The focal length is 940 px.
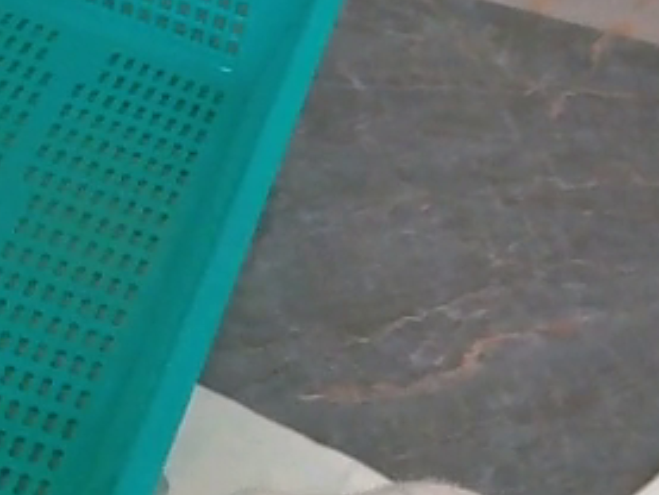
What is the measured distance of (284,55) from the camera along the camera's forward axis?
1.572 ft

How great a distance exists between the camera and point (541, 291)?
0.541 metres

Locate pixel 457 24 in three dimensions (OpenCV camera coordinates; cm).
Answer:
(8.8, -15.1, 63.4)

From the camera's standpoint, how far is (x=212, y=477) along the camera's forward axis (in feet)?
1.465

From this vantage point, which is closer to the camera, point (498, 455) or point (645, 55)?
point (498, 455)

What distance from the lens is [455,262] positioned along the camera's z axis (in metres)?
0.537

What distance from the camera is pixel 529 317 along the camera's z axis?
52.9 cm

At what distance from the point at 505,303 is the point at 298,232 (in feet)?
0.409

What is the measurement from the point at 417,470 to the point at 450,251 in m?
0.134

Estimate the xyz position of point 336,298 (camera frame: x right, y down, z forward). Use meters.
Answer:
(0.005, 0.028, 0.509)

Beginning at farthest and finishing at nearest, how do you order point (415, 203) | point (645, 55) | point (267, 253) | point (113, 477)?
point (645, 55) > point (415, 203) > point (267, 253) > point (113, 477)

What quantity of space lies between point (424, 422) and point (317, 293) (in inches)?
3.52

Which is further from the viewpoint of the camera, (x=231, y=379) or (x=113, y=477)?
(x=231, y=379)

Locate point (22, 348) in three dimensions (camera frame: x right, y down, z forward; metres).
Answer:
(-0.145, 0.048, 0.458)

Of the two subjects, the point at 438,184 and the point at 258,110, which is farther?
the point at 438,184

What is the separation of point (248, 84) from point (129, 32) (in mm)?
76

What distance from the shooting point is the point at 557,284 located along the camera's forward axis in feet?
1.791

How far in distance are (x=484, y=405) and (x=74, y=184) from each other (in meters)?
0.246

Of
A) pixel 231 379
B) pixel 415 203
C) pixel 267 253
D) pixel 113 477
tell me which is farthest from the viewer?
pixel 415 203

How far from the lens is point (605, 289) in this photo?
0.552 m

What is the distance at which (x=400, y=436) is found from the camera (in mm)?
477

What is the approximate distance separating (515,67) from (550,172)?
0.278 feet

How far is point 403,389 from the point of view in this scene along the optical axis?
0.491 metres
